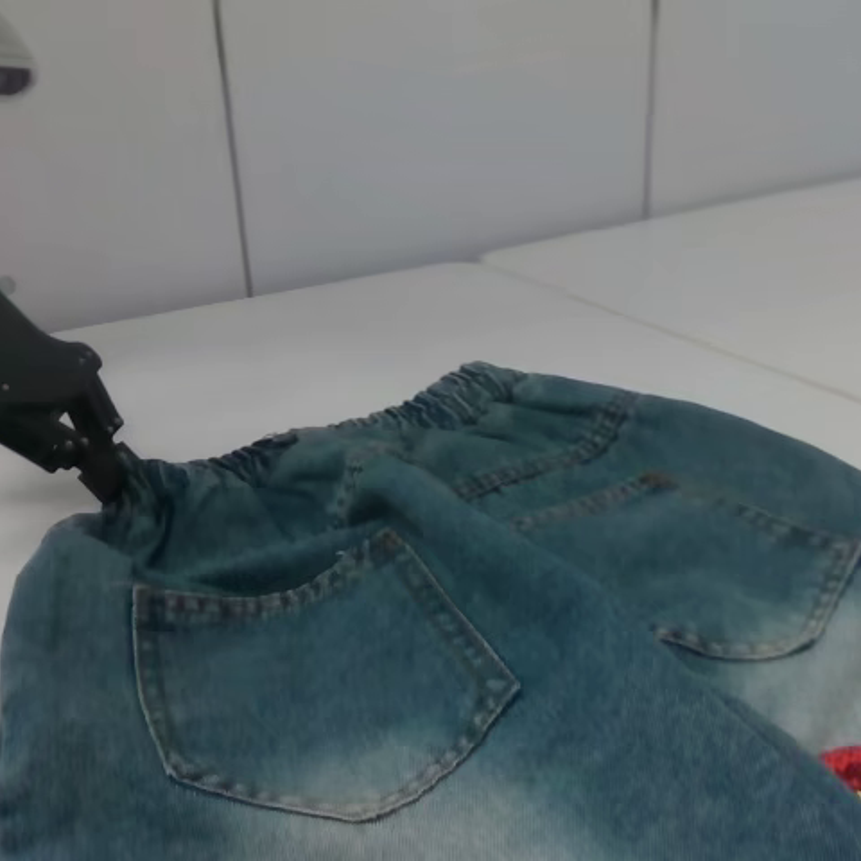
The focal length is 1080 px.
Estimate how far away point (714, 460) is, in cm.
51.5
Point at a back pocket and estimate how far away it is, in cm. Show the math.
Location: (327, 698)
Opposite edges: (149, 727), (490, 650)
Size in the image = √((490 − 149)² + (727 − 650)²) = 350 px
Actual size ≈ 12.3 cm
Depth = focal length × actual size / size in the image = 1080 × 12.3 / 350 = 38.0 cm
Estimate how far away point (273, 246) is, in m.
0.905
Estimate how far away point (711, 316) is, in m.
0.744
